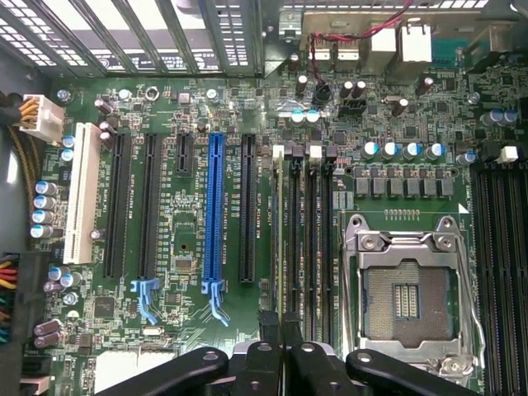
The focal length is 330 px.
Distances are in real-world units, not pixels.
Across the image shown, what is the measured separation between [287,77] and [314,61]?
0.022 m

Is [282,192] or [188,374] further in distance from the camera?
[282,192]

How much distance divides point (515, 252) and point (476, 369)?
7.4cm

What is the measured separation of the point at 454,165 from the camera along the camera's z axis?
0.672 feet

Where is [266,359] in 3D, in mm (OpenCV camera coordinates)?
(1, 45, 93)

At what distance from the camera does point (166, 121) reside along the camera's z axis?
0.213m

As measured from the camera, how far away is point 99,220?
8.05 inches

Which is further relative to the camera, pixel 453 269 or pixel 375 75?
pixel 375 75

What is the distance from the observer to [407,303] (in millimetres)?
192

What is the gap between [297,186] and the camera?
20.3 cm

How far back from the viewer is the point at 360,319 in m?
0.190

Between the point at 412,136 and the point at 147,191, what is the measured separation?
17.2cm

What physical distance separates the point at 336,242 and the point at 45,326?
18.0cm

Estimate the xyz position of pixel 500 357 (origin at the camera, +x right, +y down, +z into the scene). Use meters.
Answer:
(0.138, 0.091, 0.187)

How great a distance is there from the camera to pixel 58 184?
0.205 metres

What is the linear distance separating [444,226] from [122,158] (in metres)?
0.205

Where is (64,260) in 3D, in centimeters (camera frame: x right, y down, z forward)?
(-11.5, 3.4, 18.7)

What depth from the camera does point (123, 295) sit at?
0.198 meters

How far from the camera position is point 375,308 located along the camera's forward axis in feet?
0.627

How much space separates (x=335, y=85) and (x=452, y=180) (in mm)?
97
